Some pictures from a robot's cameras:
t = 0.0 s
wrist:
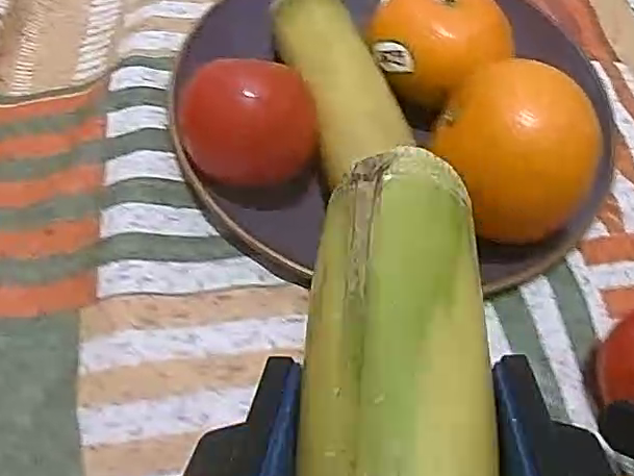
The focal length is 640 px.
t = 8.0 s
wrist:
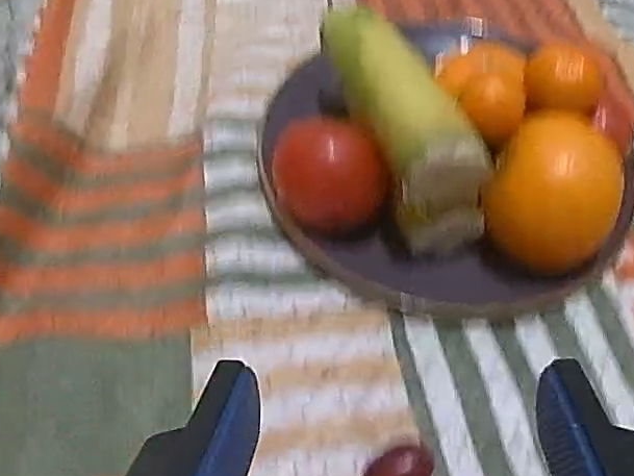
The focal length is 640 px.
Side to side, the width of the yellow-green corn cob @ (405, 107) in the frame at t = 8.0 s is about 37 mm.
